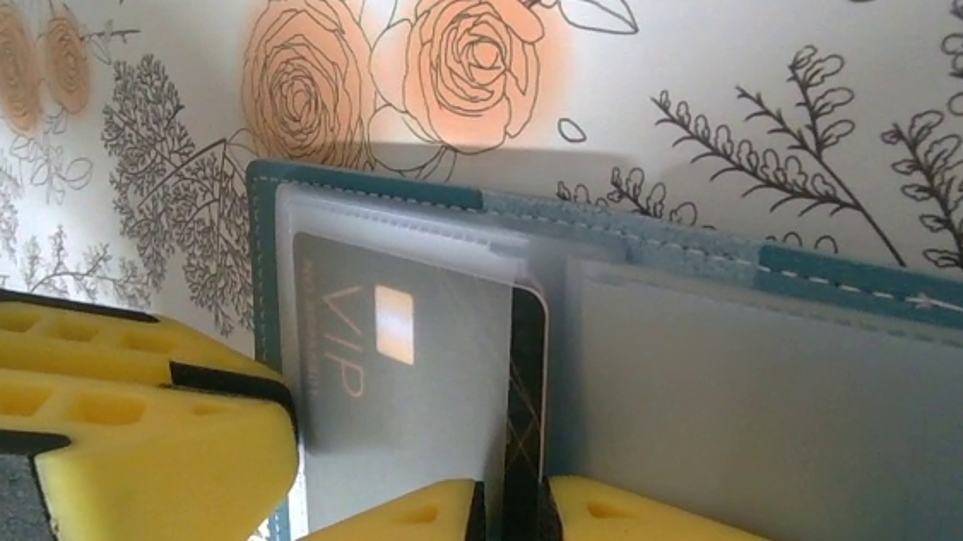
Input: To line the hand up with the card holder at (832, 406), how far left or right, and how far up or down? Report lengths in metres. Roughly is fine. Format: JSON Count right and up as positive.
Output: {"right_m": 0.03, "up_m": 0.03}
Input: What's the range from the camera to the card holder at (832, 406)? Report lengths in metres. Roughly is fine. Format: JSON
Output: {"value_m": 0.07}
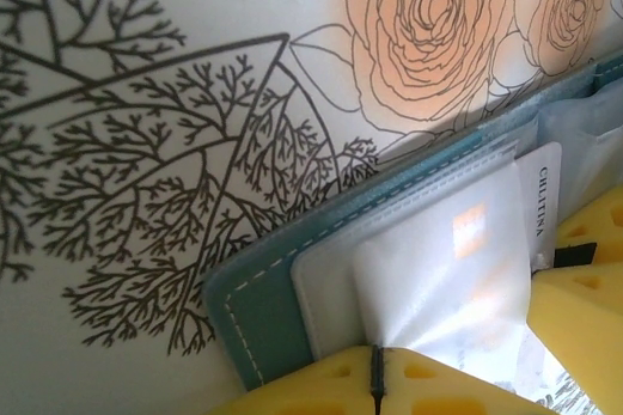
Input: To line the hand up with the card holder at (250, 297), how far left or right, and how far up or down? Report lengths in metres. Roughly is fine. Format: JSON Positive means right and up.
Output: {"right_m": -0.02, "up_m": 0.03}
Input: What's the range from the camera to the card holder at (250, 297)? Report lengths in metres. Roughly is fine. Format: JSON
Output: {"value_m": 0.07}
